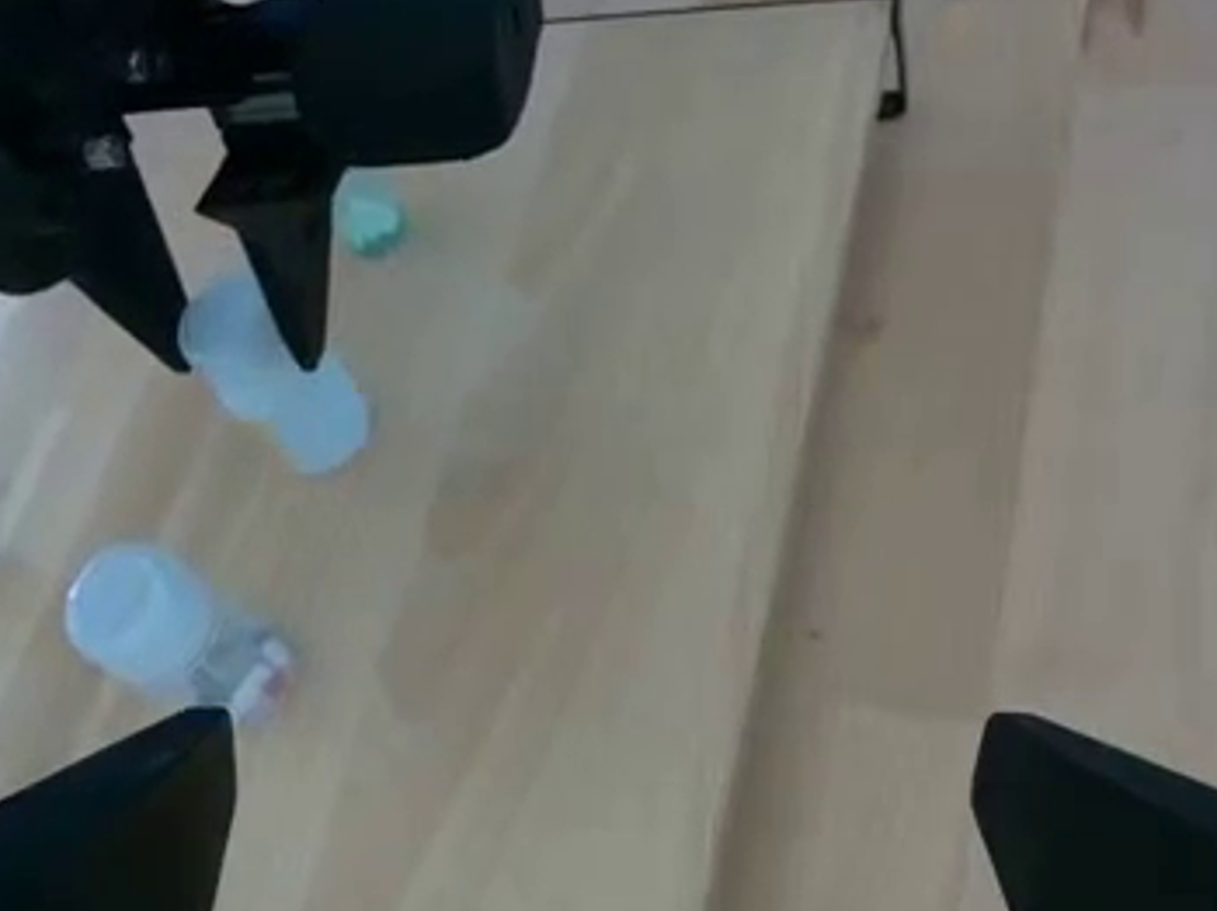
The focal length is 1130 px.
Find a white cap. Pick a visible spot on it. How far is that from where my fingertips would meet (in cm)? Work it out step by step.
Where the fingertips would meet: at (604, 783), depth ≈ 11.0 cm
White cap: at (137, 603), depth ≈ 27.8 cm
Ahead = object depth - fingertip depth = 27.8 - 11.0 = 16.8 cm
Right of the fingertips ≈ -10.0 cm
Down from the fingertips ≈ -1.5 cm
Distance = sqrt(ahead^2 + right^2 + down^2) = sqrt(16.8^2 + (-10.0)^2 + (-1.5)^2) = 19.6 cm
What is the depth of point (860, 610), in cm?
32.9
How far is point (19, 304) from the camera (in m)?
0.513
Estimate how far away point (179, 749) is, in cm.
9.6
